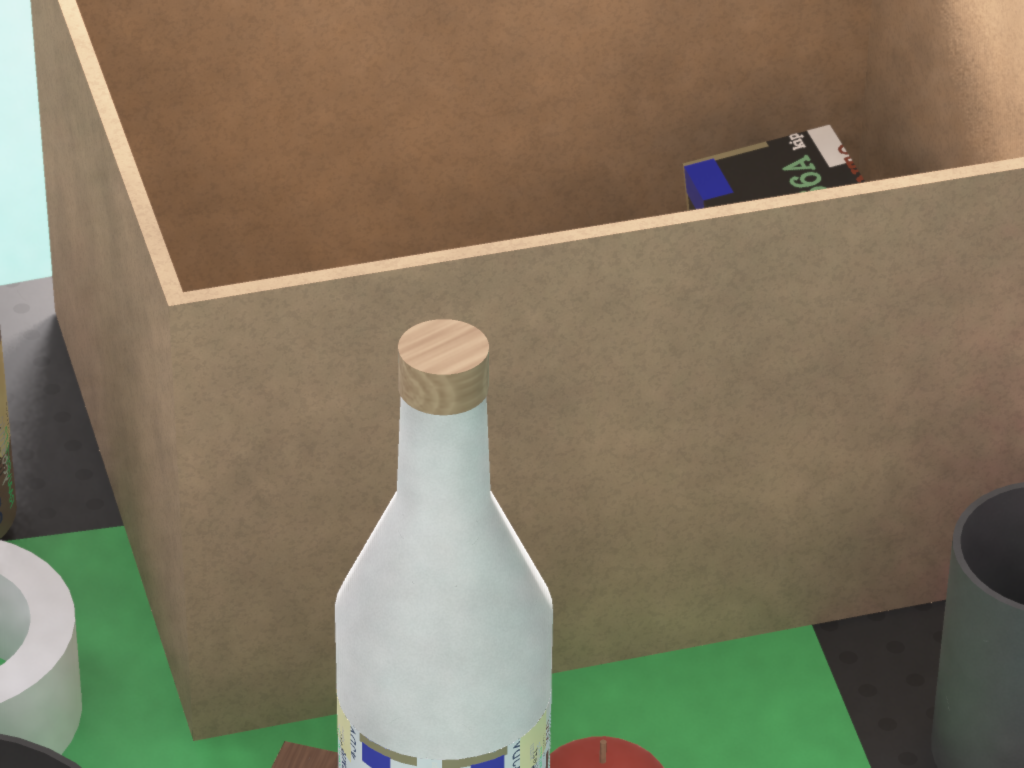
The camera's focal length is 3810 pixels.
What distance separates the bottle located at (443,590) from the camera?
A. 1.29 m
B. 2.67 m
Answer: A.
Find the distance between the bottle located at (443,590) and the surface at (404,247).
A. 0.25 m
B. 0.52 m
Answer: B.
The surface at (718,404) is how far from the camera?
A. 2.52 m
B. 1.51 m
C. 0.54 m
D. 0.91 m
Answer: B.
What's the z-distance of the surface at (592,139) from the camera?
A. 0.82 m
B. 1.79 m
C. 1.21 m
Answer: B.
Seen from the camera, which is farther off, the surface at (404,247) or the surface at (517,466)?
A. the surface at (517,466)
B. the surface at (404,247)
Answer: B.
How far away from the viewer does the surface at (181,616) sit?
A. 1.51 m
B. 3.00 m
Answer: A.
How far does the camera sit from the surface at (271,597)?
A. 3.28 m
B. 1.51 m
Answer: B.
